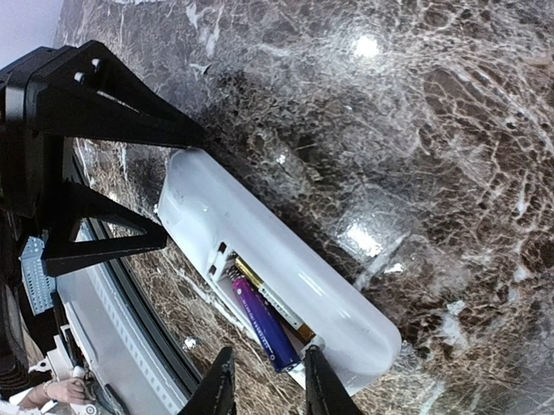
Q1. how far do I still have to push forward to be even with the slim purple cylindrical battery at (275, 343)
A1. 0.007 m

